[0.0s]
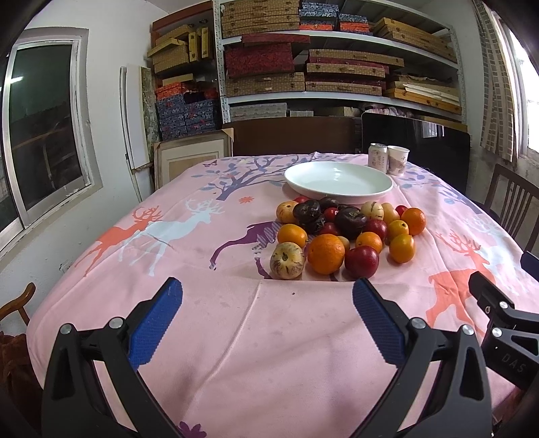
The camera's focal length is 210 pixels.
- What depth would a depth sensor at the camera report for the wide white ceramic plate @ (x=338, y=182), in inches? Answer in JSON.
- {"result_in": 19.2}
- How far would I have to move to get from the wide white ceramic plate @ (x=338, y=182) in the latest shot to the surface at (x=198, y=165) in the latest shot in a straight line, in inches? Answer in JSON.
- {"result_in": 22.1}
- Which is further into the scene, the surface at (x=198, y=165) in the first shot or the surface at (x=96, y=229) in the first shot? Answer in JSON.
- {"result": "surface at (x=96, y=229) in the first shot"}
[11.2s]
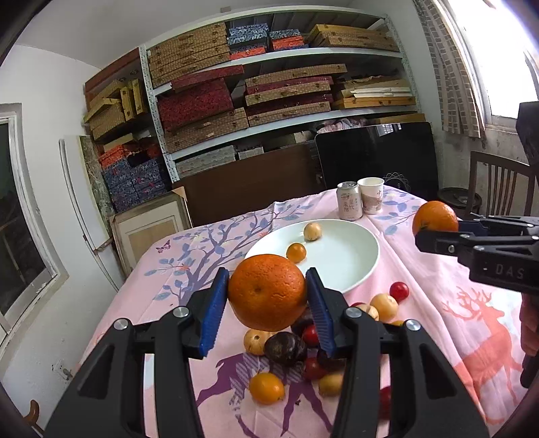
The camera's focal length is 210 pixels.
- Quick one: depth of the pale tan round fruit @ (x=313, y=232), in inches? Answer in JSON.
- {"result_in": 17.5}
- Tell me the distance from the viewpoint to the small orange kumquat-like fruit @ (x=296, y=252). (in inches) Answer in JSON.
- {"result_in": 15.2}
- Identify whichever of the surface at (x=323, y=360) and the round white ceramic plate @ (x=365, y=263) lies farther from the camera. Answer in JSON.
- {"result": "round white ceramic plate @ (x=365, y=263)"}
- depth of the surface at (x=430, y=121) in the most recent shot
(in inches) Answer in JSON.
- {"result_in": 42.9}
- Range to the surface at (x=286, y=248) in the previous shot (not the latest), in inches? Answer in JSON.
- {"result_in": 8.9}
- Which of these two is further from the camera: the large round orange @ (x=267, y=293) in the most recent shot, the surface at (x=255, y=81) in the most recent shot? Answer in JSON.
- {"result": "surface at (x=255, y=81) in the most recent shot"}
